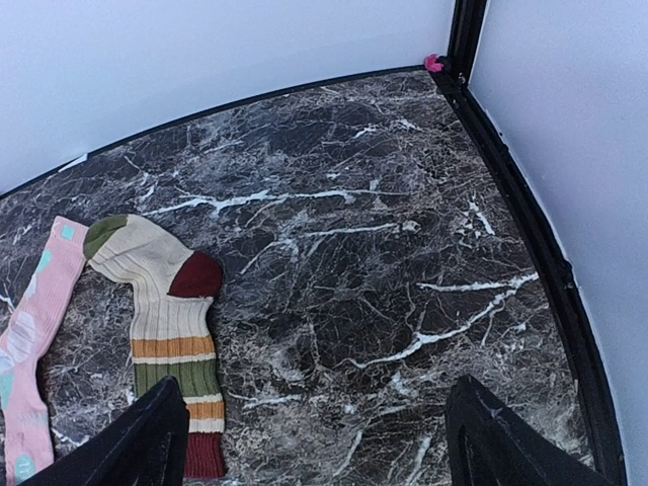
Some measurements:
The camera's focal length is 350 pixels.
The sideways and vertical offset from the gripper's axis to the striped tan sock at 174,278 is 5.1 in left and 2.9 in down.
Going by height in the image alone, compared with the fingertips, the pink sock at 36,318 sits higher.
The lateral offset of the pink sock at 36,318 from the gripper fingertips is 12.5 in left.
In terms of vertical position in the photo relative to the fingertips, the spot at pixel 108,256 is further up.
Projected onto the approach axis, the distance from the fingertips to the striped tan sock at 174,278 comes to 7.7 in.
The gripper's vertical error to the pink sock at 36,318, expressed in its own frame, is 4.7 in down.
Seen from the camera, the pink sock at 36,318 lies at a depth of 11.9 in.
